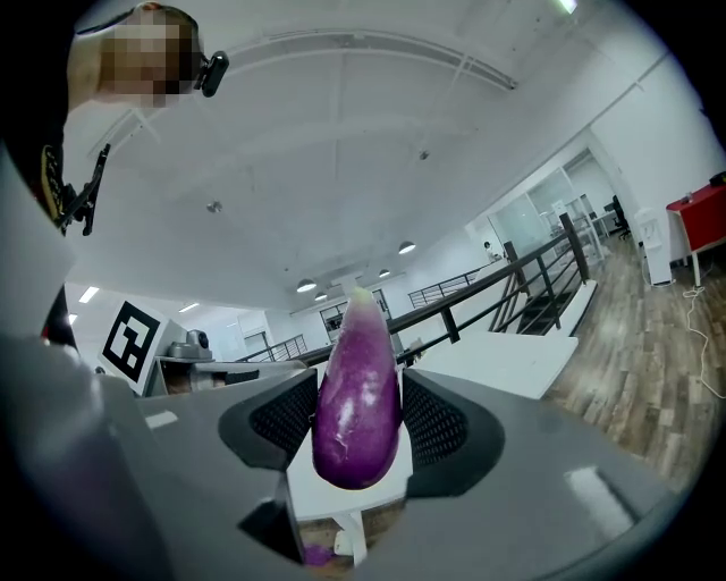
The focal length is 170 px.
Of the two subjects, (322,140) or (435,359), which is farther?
(322,140)

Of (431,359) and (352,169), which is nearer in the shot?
(431,359)

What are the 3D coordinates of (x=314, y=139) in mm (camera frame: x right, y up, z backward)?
(-739, 2257, -2073)

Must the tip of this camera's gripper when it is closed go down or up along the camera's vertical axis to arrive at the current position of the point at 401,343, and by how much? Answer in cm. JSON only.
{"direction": "down", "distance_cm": 316.6}

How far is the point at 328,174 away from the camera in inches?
112.57

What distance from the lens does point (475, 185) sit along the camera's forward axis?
330.5 centimetres

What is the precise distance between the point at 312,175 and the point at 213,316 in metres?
5.917

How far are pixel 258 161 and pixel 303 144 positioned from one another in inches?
29.33

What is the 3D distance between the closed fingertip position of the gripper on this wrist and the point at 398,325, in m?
0.955

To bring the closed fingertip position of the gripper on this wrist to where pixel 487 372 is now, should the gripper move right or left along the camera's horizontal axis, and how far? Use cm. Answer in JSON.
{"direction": "right", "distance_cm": 48.2}

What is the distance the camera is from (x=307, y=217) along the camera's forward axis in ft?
12.578

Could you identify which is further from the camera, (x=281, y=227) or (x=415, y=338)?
(x=415, y=338)

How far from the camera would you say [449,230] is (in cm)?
499.3

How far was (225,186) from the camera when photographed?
6.813 feet

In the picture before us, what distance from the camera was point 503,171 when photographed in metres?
2.533

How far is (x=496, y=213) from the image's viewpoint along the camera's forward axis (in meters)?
4.742

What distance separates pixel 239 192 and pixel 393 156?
9.656 ft

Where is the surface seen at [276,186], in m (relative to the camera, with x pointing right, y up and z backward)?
(-1.571, 1.808, -2.631)

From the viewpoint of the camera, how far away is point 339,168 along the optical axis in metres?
2.823

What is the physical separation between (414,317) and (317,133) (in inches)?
111.85

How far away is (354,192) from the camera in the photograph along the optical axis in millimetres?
3627

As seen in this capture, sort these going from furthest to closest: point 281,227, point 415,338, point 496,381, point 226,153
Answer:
1. point 415,338
2. point 281,227
3. point 226,153
4. point 496,381

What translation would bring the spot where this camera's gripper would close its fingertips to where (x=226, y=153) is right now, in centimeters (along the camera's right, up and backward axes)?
(-191.2, 191.8, -152.4)

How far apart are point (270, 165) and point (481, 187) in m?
4.398

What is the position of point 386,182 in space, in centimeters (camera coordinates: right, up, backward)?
(53.8, 244.6, -360.9)

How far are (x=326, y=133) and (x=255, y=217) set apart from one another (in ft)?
6.981

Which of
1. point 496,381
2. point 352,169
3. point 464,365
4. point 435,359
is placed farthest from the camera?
point 352,169
